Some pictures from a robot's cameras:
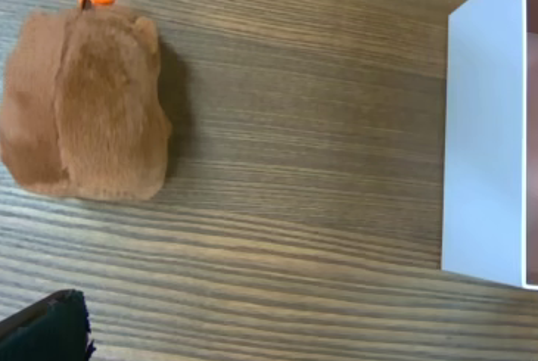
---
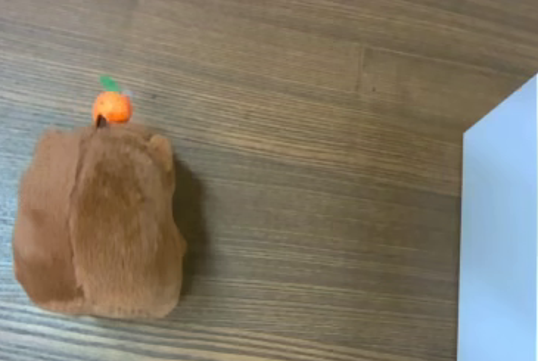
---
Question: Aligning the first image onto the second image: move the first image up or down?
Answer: down

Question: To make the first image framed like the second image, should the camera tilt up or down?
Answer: up

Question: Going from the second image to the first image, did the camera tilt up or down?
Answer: down

